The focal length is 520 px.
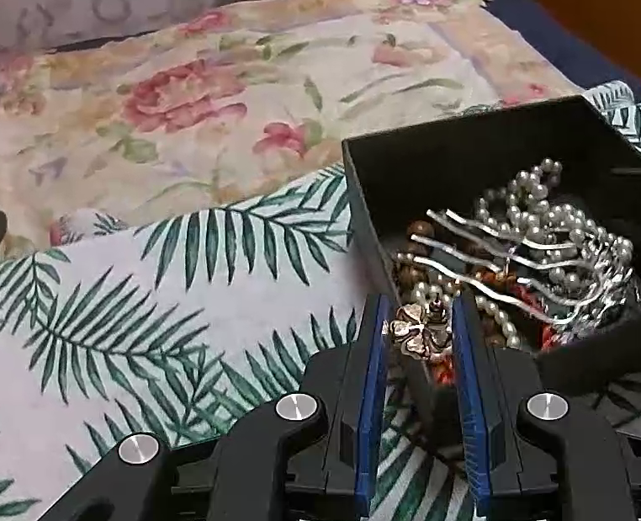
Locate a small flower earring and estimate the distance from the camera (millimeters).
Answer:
[419, 335], 184 millimeters

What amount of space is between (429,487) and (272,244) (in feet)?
0.479

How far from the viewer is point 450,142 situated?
233 millimetres

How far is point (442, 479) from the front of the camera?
18.0cm

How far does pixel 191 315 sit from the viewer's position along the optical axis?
249 mm

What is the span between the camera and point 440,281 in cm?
21.7

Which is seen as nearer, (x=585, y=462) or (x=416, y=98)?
(x=585, y=462)

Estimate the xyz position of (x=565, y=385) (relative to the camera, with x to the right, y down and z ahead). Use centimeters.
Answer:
(8.7, 4.9, 17.2)

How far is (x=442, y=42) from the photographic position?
0.991 m

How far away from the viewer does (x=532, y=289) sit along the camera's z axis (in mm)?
209

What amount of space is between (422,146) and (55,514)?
211 millimetres

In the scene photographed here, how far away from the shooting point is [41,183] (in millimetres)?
827

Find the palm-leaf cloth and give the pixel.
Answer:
[129,322]

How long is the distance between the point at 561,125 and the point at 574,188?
0.037m

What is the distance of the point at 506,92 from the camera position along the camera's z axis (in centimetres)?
83.3

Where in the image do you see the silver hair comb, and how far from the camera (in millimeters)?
(507, 263), 220 millimeters

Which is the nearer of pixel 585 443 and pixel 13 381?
pixel 585 443

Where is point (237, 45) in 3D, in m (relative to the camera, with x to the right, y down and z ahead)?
(-0.200, -0.469, 1.085)

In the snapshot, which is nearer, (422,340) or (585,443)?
(585,443)

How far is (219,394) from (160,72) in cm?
100.9

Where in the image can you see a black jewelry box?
[633, 343]
